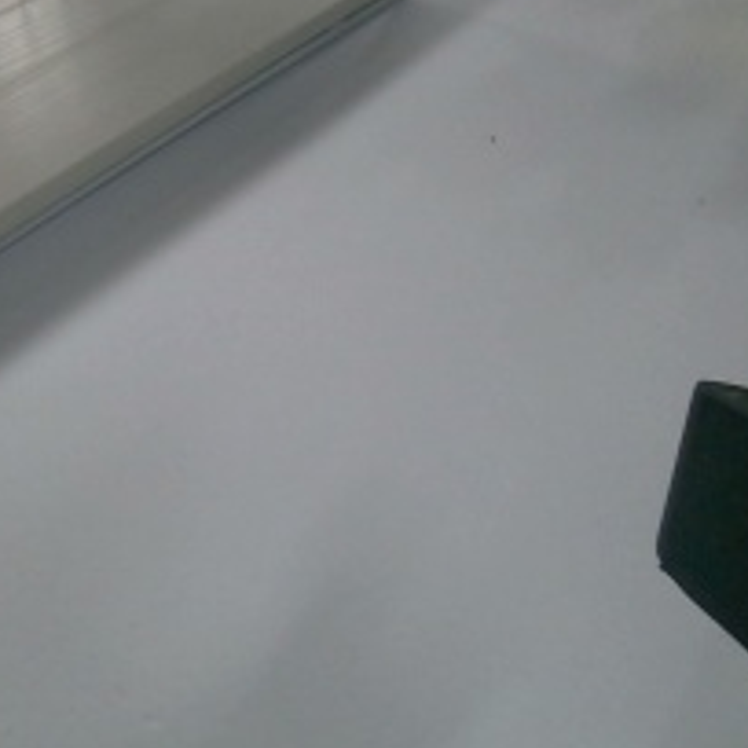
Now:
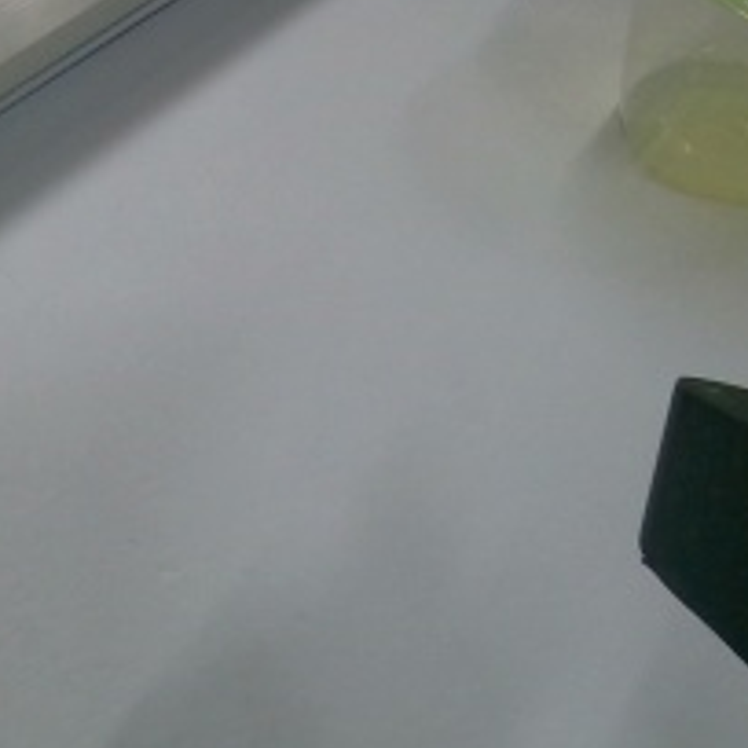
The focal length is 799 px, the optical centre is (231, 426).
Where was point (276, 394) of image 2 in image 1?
[272, 540]
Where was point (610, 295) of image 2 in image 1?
[589, 444]
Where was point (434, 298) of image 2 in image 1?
[422, 445]
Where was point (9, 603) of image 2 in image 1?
out of view
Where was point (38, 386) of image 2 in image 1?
[41, 528]
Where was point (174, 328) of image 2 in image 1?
[173, 470]
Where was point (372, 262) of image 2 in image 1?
[363, 406]
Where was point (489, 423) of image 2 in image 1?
[476, 573]
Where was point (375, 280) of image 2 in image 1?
[366, 425]
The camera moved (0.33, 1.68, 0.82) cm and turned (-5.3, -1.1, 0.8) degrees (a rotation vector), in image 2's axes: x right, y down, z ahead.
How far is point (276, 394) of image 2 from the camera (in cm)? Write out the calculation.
Same point in image 1: (272, 540)
Lens distortion: small
Corrected for the turn = (272, 540) rotated by (5.3, 1.1, -0.8) degrees = (288, 465)
Parallax in y = 465 - 394 = 71 px
Pixels from centre = 465 - 426 = 39 px
Depth = (focal length · move down - pixels from centre · move ahead) / parallax = (799 · 1.68 - 39 · 0.82) / 71 = (1342.32 - 31.98) / 71 = 1310.34 / 71 = 18.5 cm
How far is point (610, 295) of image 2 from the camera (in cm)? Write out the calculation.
Same point in image 1: (589, 444)
Lens distortion: small
Corrected for the turn = (589, 444) rotated by (5.3, 1.1, -0.8) degrees = (608, 365)
Parallax in y = 365 - 295 = 70 px
Pixels from centre = 365 - 426 = -61 px
Depth = (focal length · move down - pixels from centre · move ahead) / parallax = (799 · 1.68 - (-61) · 0.82) / 70 = (1342.32 - (-50.02)) / 70 = 1392.34 / 70 = 19.9 cm
